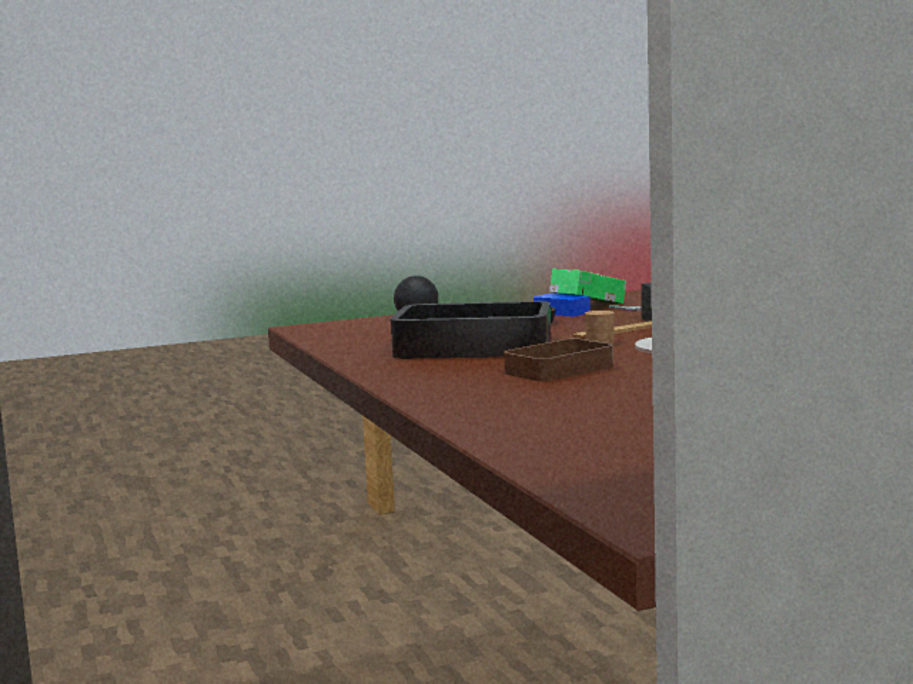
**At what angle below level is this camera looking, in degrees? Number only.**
10

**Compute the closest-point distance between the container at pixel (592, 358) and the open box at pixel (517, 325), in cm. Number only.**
3.7

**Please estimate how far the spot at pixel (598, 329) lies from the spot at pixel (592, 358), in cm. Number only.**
13.8

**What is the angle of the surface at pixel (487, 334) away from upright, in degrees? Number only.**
0

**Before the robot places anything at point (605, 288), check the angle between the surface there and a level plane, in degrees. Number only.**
90

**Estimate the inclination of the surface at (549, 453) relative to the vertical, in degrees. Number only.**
90

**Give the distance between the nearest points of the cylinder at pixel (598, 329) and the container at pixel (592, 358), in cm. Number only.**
7.7

